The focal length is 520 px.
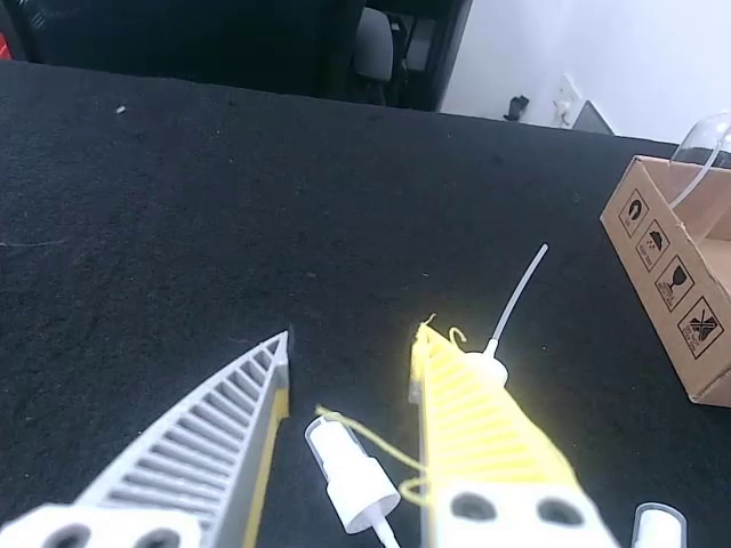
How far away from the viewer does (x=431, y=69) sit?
5.673 feet

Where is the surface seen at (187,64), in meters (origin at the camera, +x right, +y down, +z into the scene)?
(-0.193, -0.242, 0.624)

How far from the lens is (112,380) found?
0.812 feet

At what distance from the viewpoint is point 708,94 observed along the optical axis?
1.11m

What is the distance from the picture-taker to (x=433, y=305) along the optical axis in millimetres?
312

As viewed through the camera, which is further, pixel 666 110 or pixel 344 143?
pixel 666 110

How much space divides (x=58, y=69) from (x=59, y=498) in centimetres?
41.1

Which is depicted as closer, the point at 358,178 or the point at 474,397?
the point at 474,397

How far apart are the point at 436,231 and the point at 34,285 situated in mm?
250

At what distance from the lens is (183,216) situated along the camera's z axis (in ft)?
1.13

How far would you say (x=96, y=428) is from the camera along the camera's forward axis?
0.752 ft

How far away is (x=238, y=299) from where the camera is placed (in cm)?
29.5

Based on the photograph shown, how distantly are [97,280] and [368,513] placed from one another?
0.649 feet

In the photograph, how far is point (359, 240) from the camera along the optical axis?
34.9 cm

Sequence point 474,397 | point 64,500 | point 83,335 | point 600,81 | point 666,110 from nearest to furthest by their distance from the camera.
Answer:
point 474,397, point 64,500, point 83,335, point 666,110, point 600,81

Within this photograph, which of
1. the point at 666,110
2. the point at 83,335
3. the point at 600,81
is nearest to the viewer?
the point at 83,335

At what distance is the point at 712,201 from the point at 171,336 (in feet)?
1.22

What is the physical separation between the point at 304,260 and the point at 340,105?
222mm

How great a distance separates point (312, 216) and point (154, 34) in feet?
1.26

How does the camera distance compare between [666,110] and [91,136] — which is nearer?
[91,136]

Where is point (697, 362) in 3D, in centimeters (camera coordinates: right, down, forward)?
(19.1, 5.3, 28.7)

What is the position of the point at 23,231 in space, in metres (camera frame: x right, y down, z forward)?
(-0.197, -0.021, 0.315)

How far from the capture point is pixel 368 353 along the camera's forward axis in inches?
10.92
